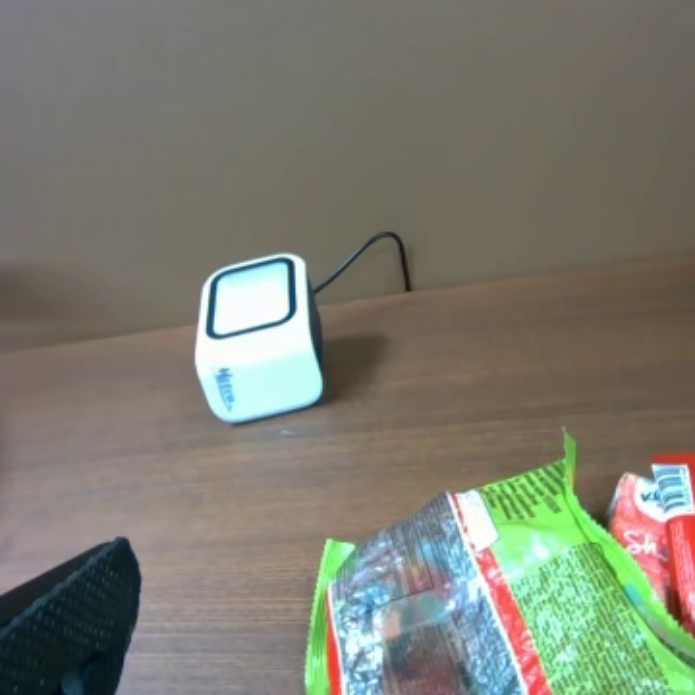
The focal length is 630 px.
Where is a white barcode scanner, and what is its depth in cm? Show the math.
Position in the image: (259, 325)
Edge pixels: (195, 352), (319, 325)
Apparent size = sqrt((319 - 195)^2 + (352 - 325)^2) = 127 px
Real size: about 9.5 cm
Distance from the camera = focal length * real size / apparent size = 630 * 9.5 / 127 = 47.1 cm
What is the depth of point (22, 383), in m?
0.644
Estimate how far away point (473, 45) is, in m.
0.514
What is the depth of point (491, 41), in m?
0.511
